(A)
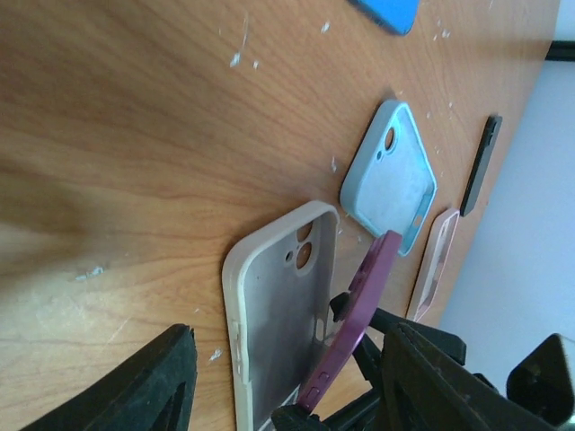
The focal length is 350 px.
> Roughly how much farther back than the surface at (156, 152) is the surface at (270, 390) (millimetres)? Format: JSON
{"value_mm": 97}
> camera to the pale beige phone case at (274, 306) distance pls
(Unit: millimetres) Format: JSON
{"value_mm": 184}
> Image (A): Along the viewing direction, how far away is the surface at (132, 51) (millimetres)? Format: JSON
{"value_mm": 93}
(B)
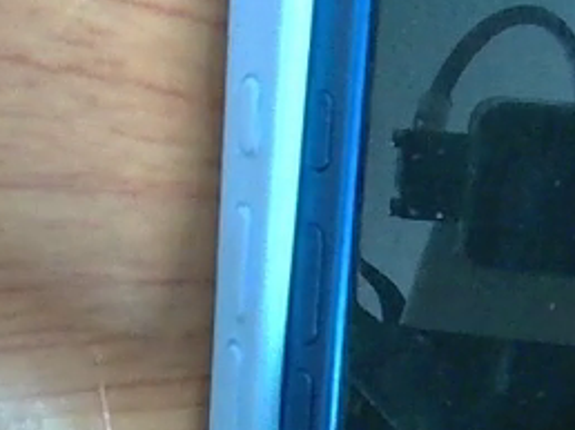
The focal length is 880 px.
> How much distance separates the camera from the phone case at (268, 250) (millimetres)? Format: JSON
{"value_mm": 86}
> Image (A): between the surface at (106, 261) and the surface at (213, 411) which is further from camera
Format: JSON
{"value": "surface at (213, 411)"}
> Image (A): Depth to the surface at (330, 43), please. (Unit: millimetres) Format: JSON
{"value_mm": 157}
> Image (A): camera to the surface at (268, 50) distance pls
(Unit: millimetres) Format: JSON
{"value_mm": 130}
